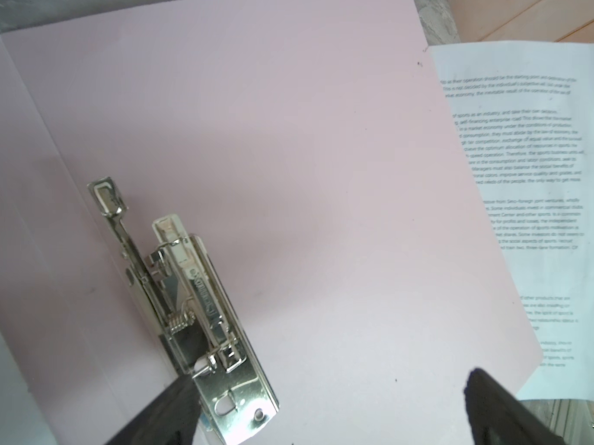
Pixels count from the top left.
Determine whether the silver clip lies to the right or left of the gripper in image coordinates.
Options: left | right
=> left
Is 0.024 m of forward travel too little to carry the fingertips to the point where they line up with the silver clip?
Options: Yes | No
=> Yes
